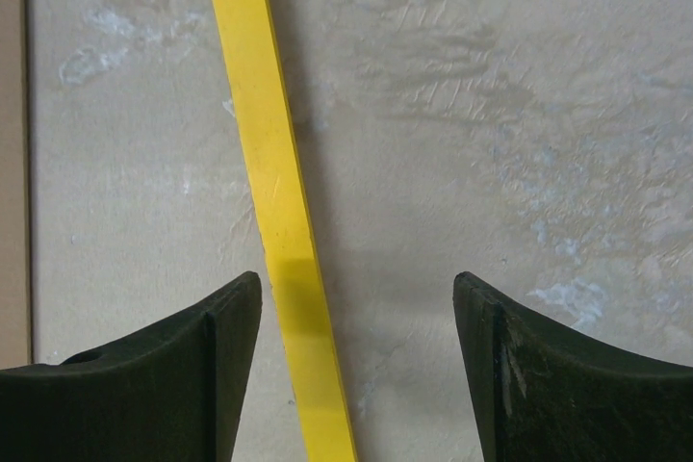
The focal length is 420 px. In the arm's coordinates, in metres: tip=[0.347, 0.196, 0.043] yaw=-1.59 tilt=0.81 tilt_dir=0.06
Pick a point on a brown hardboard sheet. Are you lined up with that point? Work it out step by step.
Brown hardboard sheet: at (1, 259)
Spot straight below the gripper: (364, 265)
Gap right in the picture ≈ -0.168 m
Gap up in the picture ≈ 0.002 m
Picture right, in the arm's axes = (cos(yaw), sin(yaw)) = (cos(-1.59), sin(-1.59)) = (-0.019, -1.000)
Picture up, in the arm's axes = (-sin(yaw), cos(yaw)) = (1.000, -0.019)
Move = gap right * picture right + gap up * picture up = -0.168 * (-0.019, -1.000) + 0.002 * (1.000, -0.019) = (0.005, 0.168) m
Goal = tip + move = (0.347, 0.196) + (0.005, 0.168) = (0.352, 0.364) m
Length of the move = sqrt(0.005^2 + 0.168^2) = 0.168 m
Lined up (within 0.02 m)? 0.168 >= 0.02, so no
